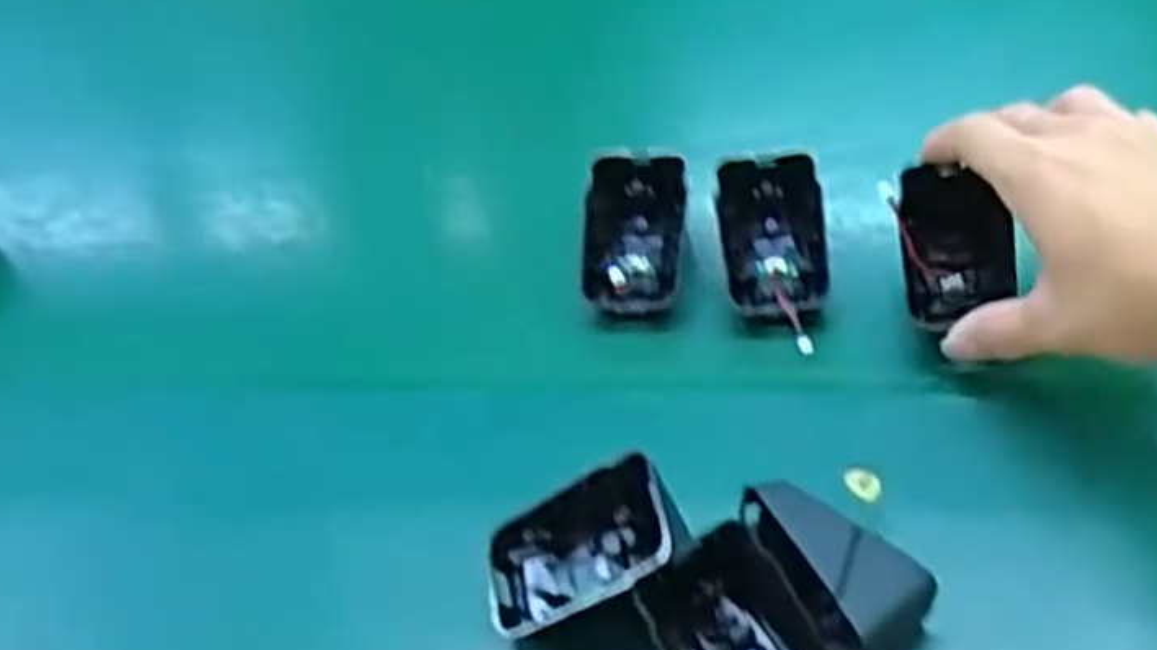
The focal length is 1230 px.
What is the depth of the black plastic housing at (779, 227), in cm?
51.0
